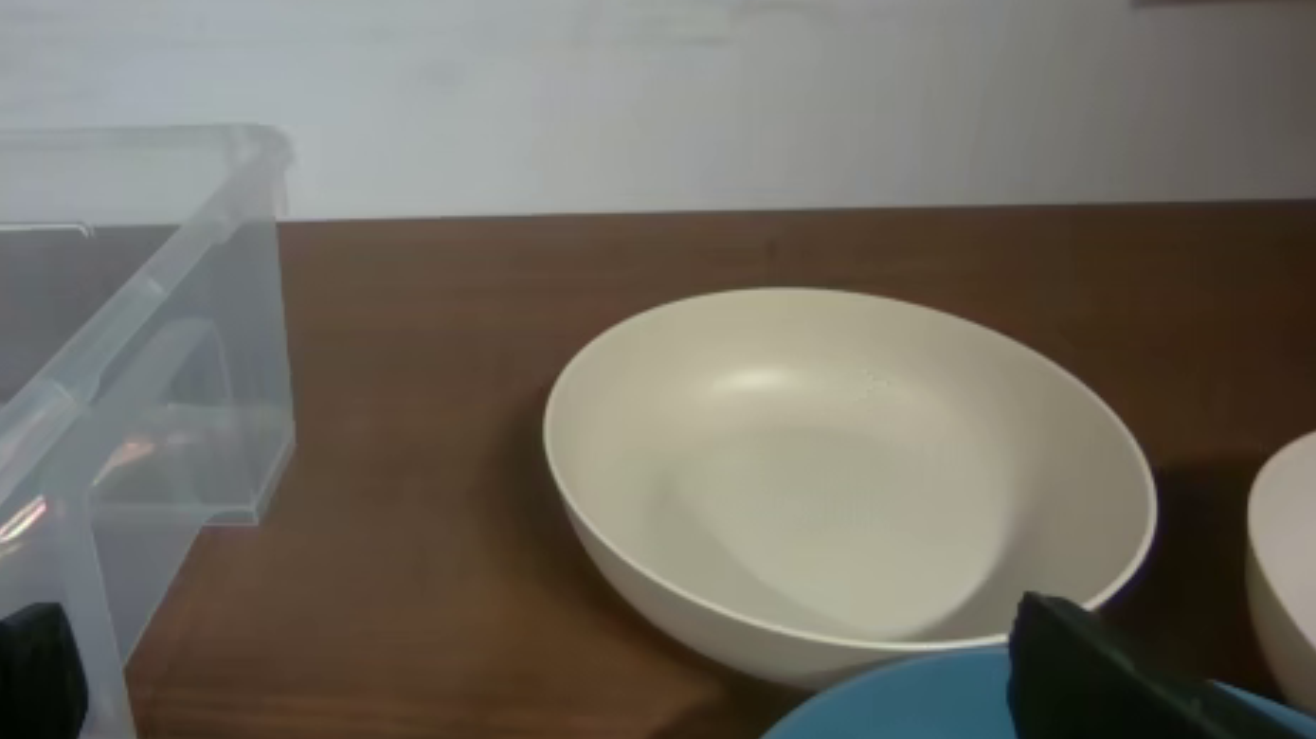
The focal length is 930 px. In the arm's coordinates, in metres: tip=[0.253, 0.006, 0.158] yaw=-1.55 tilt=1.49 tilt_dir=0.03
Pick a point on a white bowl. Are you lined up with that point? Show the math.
White bowl: at (837, 464)
Where the gripper would land if lowered straight down: below the picture
Gap right in the picture: about 0.120 m
Gap up in the picture: about 0.239 m
Picture right, in the arm's axes = (cos(yaw), sin(yaw)) = (cos(-1.55), sin(-1.55)) = (0.021, -1.000)
Picture up, in the arm's axes = (-sin(yaw), cos(yaw)) = (1.000, 0.021)
Move = gap right * picture right + gap up * picture up = 0.120 * (0.021, -1.000) + 0.239 * (1.000, 0.021) = (0.242, -0.115) m
Goal = tip + move = (0.253, 0.006) + (0.242, -0.115) = (0.495, -0.109) m
Distance to move = sqrt(0.242^2 + (-0.115)^2) = 0.268 m
Lined up (within 0.02 m)? 0.268 >= 0.02, so no
